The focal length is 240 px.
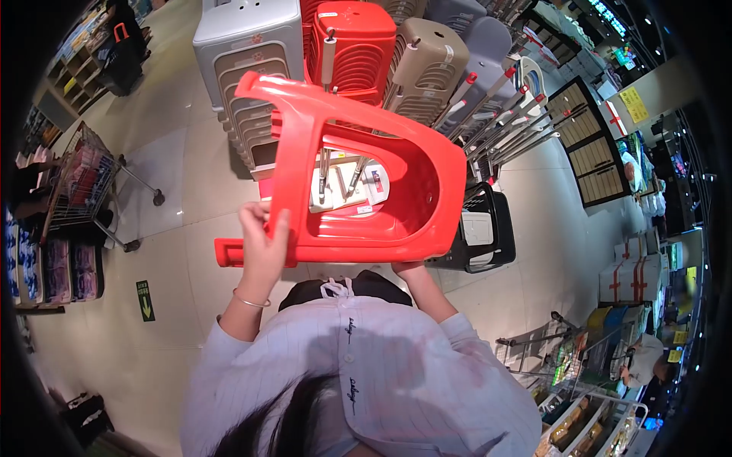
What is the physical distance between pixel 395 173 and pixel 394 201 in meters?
0.083

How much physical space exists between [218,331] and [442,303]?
42.6 centimetres

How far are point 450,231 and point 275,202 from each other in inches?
13.29

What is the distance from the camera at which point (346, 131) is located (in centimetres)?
60.0

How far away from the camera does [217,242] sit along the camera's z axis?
12.52 inches

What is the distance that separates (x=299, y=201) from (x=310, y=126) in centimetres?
11.4

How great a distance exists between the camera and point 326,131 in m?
0.608

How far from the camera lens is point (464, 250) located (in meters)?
0.871

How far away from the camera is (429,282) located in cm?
49.6

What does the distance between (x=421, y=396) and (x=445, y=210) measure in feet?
1.151

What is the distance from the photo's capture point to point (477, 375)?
7.69 inches

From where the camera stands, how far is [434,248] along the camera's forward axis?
47.8 centimetres

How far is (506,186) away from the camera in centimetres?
179.9

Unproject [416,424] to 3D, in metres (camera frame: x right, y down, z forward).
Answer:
(0.044, 0.170, 0.153)

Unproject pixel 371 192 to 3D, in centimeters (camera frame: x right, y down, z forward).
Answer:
(2.8, -25.5, 148.2)

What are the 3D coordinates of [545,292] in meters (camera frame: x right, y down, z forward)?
(1.732, 0.585, 1.758)

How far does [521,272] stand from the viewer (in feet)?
5.607
